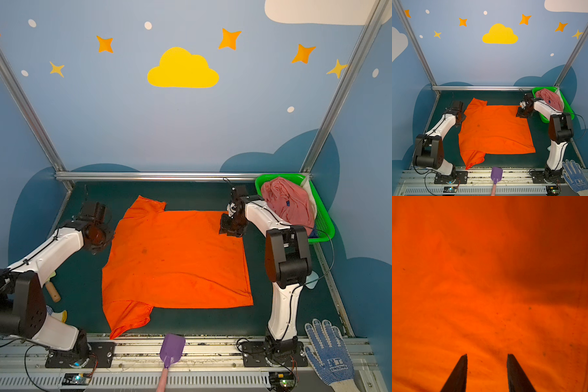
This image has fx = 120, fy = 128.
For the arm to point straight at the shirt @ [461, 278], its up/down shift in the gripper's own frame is 4.2 cm up.
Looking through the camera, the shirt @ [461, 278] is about 13.8 cm away.
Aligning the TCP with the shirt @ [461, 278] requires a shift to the left.
